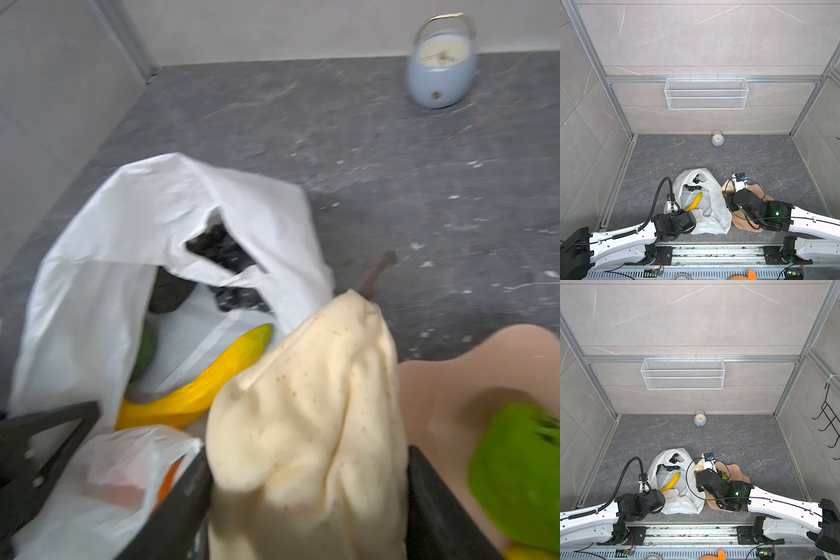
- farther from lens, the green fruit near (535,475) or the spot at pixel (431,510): green fruit near (535,475)
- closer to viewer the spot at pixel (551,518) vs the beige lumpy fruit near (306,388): beige lumpy fruit near (306,388)
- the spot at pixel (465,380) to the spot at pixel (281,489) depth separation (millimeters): 148
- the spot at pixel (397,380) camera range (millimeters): 85
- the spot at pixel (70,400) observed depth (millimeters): 292
